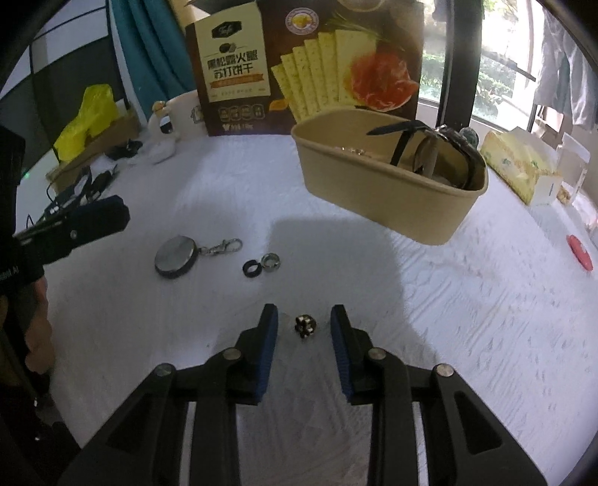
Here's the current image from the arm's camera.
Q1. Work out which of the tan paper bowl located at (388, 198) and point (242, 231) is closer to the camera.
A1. the tan paper bowl located at (388, 198)

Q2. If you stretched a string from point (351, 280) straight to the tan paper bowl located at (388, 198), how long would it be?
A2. 6.2 centimeters

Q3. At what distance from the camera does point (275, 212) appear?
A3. 19.0 centimeters

